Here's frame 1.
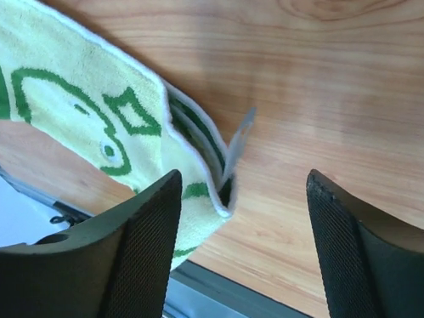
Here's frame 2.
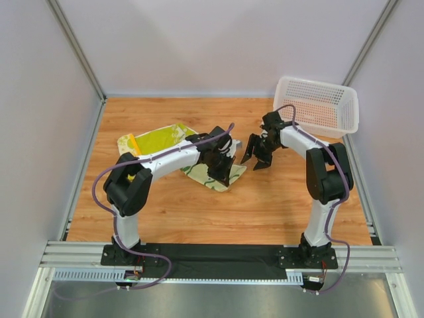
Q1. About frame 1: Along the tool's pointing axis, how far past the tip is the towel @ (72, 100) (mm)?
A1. 87 mm.

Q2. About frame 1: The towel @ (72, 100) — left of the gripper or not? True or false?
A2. True.

